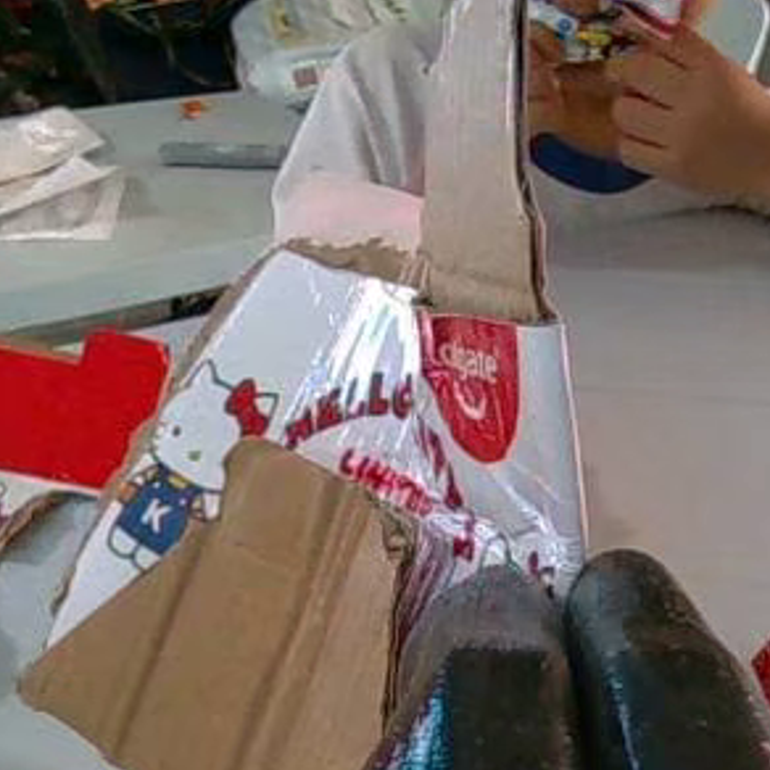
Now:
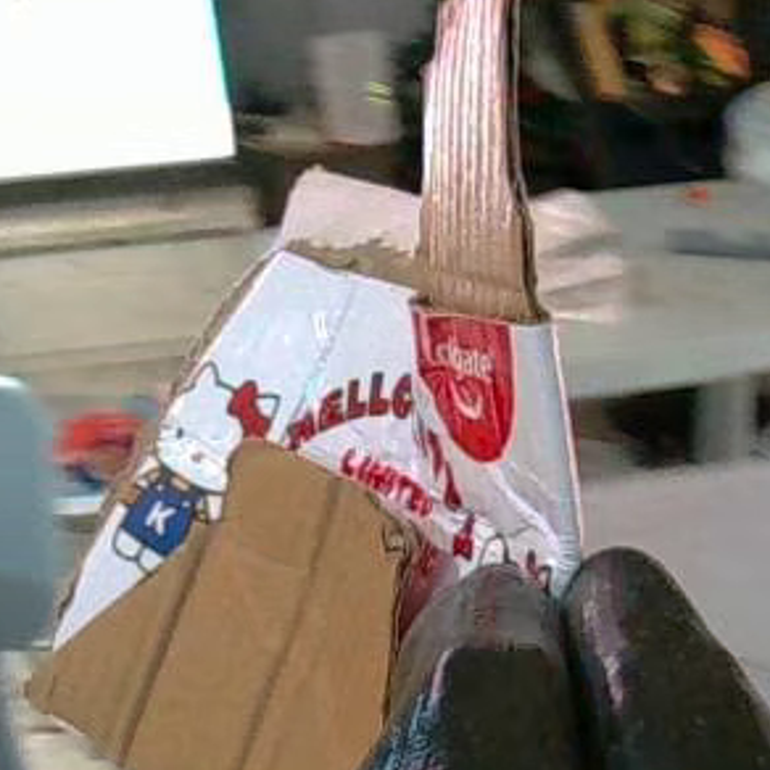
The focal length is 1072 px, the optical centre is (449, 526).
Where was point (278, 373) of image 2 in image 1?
moved
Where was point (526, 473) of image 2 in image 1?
moved
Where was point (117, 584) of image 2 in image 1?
moved
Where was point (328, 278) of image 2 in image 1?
moved
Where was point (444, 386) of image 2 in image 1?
moved
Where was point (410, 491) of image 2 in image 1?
moved
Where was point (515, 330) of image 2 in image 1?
moved
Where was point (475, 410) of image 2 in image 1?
moved
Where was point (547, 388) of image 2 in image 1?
moved
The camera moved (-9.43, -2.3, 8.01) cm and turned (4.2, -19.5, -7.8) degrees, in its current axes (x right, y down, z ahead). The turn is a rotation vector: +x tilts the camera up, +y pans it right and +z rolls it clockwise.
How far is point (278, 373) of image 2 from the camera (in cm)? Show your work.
Match in image 1: it moved, so can't triangulate
Estimated depth ≈ 16.6 cm
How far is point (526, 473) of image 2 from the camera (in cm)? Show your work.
Match in image 1: it moved, so can't triangulate
Estimated depth ≈ 12.7 cm
